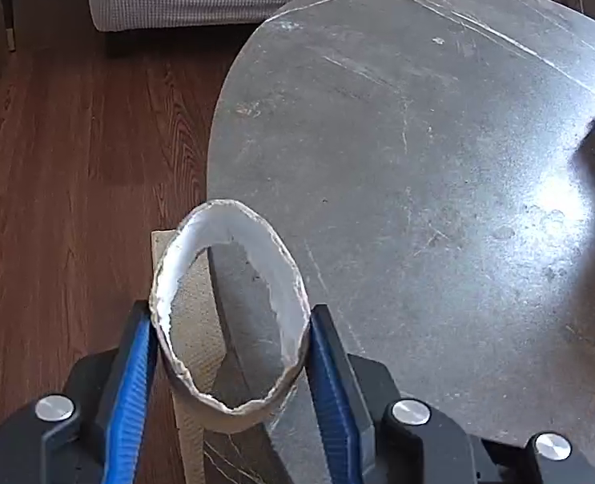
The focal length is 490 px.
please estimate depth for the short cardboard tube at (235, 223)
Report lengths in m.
The depth is 0.132 meters.

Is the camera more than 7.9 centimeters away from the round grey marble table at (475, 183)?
Yep

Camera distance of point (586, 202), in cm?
That's 20.1 centimeters.

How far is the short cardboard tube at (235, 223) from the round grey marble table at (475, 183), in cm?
Around 11.1 centimeters.

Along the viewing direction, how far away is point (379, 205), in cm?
It's 17.6 centimeters away.

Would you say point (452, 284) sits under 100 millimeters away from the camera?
Nope

